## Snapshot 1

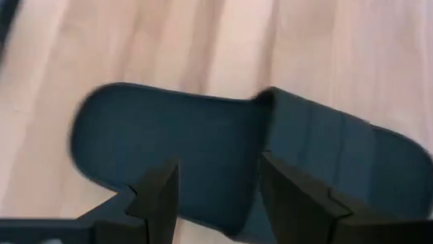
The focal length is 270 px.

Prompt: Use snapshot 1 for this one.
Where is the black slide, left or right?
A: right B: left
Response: B

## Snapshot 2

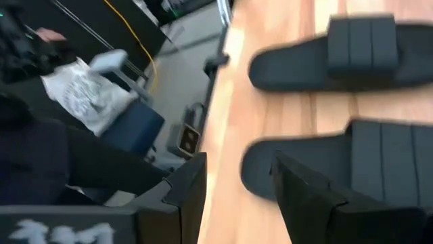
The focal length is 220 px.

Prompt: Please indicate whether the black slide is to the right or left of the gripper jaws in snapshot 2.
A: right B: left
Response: A

